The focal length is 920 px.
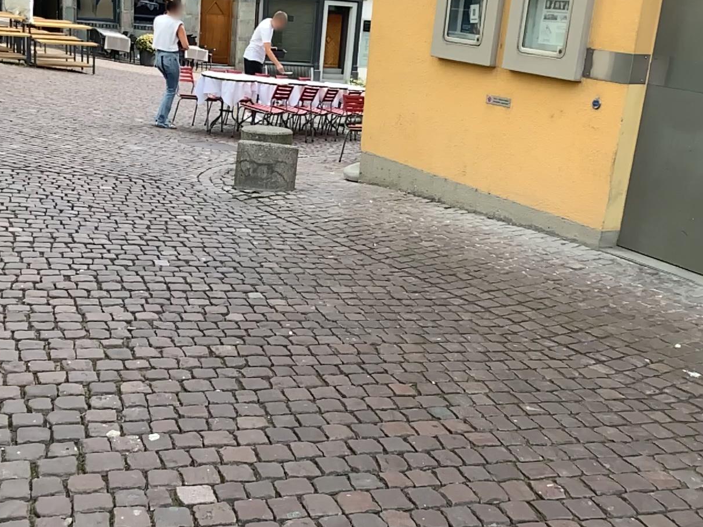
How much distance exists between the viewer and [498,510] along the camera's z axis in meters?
2.68

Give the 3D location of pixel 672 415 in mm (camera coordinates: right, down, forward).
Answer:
(1209, 575, 3546)

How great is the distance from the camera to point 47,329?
3709 millimetres

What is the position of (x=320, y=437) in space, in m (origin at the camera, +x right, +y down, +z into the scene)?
(-0.10, 0.57, 3.02)

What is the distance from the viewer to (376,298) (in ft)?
15.5

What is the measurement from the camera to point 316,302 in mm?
4514

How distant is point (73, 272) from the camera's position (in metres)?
4.49

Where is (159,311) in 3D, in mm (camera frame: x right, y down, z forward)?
(-853, 214, 4089)

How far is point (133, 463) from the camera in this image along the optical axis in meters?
2.70

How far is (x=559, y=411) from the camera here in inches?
137

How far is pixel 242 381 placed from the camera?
3.42 meters

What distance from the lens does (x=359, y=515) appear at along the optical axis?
2.56 m

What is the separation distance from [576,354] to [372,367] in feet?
3.27
